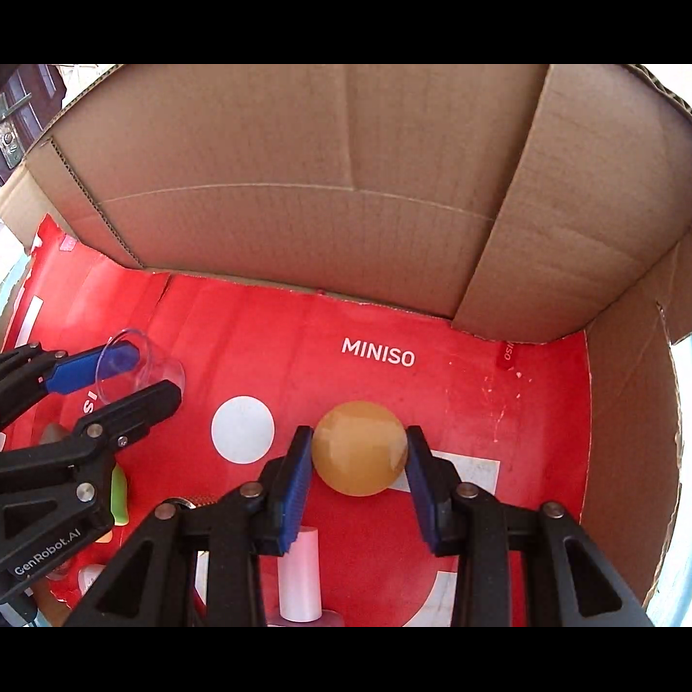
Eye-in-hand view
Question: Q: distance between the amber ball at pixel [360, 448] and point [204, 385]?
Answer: It's about 8.5 cm.

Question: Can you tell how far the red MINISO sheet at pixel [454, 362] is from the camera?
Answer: That's 13.5 cm.

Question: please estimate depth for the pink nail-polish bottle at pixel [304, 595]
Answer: Somewhere near 8.3 cm.

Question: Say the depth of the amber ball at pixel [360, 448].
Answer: That's 10.5 cm.

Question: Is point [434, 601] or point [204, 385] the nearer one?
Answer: Point [434, 601] is closest.

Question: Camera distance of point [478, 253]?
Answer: Approximately 9.7 cm.

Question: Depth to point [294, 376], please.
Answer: Somewhere near 13.8 cm.

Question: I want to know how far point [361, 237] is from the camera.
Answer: It's about 11.0 cm away.

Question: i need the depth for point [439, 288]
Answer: Looks like 12.2 cm.

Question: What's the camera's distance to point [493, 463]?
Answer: 11.5 cm, roughly.

